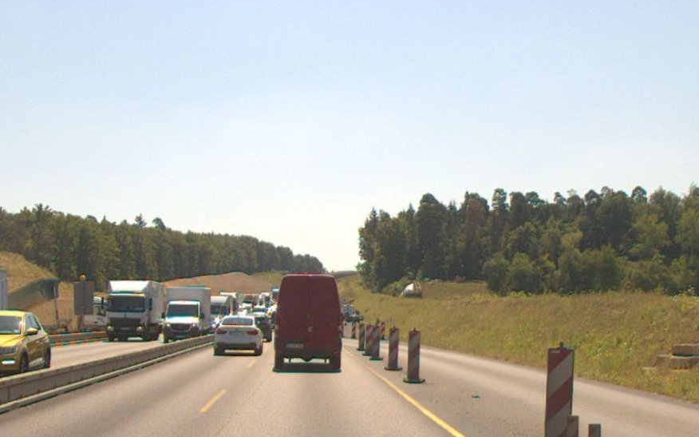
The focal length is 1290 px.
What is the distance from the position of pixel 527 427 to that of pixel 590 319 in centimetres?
3963

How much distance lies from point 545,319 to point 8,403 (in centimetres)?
4879

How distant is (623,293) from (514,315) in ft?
62.4

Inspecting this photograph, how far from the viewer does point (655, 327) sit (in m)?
46.2

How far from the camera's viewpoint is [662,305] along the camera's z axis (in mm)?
48974

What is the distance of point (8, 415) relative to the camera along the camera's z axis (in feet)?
63.6

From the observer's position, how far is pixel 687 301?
45.7m

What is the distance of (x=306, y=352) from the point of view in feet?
118

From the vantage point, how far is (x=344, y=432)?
56.2 feet

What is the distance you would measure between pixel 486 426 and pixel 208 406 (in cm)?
573

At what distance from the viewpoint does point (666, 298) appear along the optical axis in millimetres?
56369

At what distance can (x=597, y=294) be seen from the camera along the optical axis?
6233 cm

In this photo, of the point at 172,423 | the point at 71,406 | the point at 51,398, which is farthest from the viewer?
the point at 51,398

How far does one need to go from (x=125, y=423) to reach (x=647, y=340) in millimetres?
30124

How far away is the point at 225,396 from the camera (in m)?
24.6

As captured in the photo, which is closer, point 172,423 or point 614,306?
point 172,423

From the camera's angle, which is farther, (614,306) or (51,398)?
(614,306)

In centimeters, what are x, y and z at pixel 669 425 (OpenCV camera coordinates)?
(479, 295, 1922)

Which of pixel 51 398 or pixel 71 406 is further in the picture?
pixel 51 398

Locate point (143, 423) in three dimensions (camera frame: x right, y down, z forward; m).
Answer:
(-2.98, 2.81, 18.44)

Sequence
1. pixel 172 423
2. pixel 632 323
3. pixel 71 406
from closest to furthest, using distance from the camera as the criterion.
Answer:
pixel 172 423 → pixel 71 406 → pixel 632 323

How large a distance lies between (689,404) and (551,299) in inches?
1964

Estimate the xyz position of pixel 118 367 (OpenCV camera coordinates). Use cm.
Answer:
(-573, 353, 3170)
